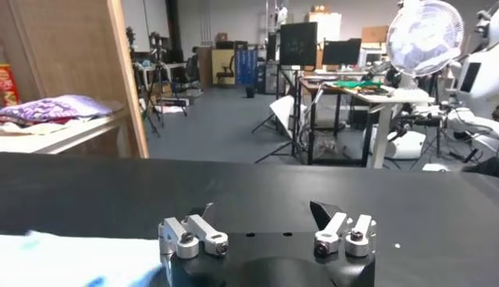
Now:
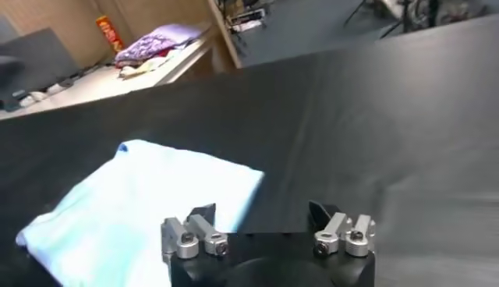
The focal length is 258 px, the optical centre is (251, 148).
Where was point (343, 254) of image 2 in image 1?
on the gripper
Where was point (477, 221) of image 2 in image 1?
out of view
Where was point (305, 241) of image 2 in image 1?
on the gripper
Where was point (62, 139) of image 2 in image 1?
out of view
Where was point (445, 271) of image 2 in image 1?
out of view
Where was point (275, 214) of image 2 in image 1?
out of view
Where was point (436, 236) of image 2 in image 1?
out of view
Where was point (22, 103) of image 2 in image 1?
out of view
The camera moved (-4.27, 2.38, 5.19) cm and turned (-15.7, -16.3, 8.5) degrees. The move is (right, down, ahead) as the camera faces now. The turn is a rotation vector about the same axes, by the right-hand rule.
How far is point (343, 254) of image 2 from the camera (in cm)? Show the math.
In image 1: it moves with the camera, so can't triangulate
Depth by eye ≈ 14.9 cm
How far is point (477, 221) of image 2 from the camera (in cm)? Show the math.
In image 1: out of view, so can't triangulate
Depth by eye ≈ 21.0 cm
